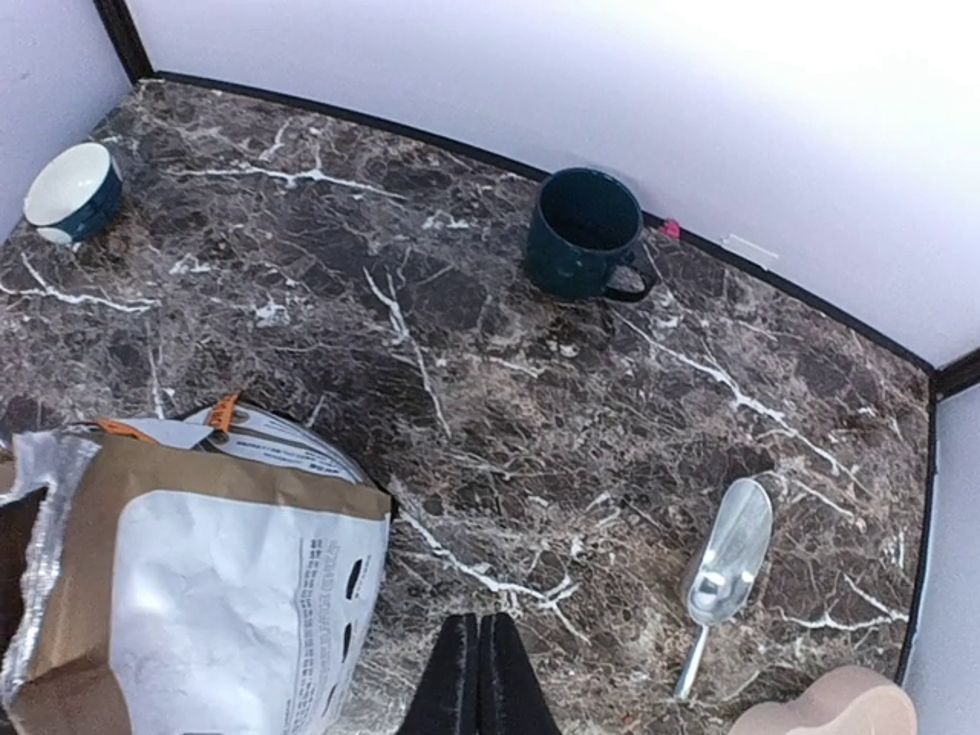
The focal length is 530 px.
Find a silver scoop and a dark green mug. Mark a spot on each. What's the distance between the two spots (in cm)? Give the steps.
Silver scoop: pixel (723, 573), depth ≈ 34.3 cm
Dark green mug: pixel (587, 221), depth ≈ 45.3 cm
Offset across the image ≈ 29.8 cm
Depth offset = 45.3 - 34.3 = 11.0 cm
Total distance = sqrt(offset across the image^2 + depth offset^2) = sqrt(29.8^2 + 11.0^2) = 31.8 cm
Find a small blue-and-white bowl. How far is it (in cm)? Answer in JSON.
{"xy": [72, 198], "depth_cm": 40.1}
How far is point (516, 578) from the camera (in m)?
0.37
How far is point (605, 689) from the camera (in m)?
0.34
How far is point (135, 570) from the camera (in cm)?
9.7
